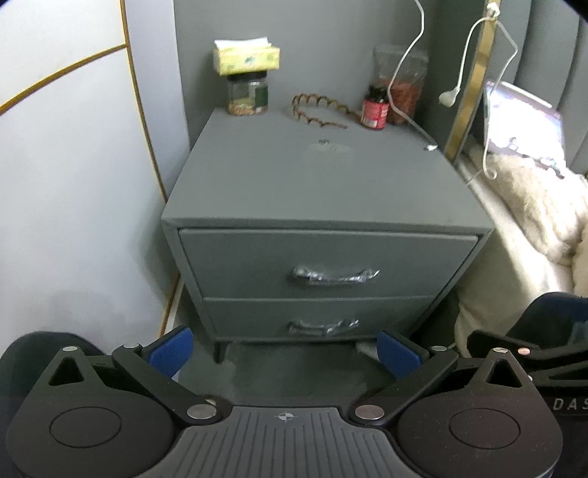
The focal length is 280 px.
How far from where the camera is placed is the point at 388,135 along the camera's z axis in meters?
0.534

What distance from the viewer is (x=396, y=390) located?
0.066 meters

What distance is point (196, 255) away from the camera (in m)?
0.378

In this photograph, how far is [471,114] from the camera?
17.38 inches

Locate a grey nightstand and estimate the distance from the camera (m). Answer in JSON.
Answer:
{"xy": [325, 184], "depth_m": 0.395}

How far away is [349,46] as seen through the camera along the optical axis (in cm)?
52.8

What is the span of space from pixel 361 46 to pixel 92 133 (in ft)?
1.857

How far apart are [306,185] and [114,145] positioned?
0.325 metres

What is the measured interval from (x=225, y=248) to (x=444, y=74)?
21.74 inches

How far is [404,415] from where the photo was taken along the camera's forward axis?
0.178 ft

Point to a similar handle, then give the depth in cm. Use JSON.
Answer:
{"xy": [322, 327], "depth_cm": 54.0}

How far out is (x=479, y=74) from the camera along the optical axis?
0.376 m

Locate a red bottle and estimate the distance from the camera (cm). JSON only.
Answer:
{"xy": [374, 112], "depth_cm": 52.1}

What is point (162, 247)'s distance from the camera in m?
0.607

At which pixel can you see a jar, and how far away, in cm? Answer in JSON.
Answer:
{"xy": [247, 94], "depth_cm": 53.2}

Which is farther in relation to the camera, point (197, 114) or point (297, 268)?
point (197, 114)

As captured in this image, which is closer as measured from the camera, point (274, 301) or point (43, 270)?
point (43, 270)

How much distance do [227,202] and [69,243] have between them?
23.0 centimetres

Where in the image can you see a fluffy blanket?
[540, 207]

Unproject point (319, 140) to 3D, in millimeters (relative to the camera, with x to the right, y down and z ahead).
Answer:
(47, -179, 491)

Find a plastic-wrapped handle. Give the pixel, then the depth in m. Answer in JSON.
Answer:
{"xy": [336, 276], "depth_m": 0.419}

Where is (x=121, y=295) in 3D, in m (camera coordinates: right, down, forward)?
(-0.308, 0.095, 0.432)

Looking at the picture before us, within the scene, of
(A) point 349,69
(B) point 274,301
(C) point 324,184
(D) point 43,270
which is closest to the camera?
(D) point 43,270
